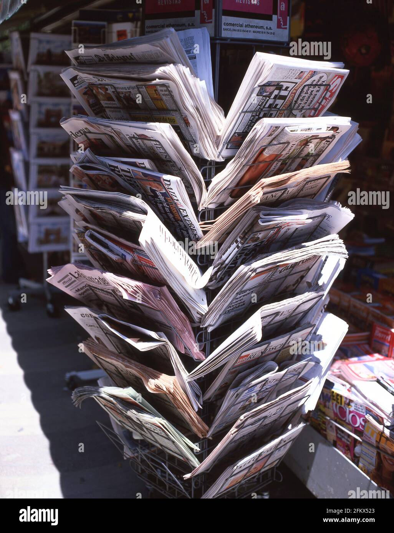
How much is the width of the metal rack frame at <155, 456> in feet? Reply in plain English. Around 1.6 ft, I'd say.
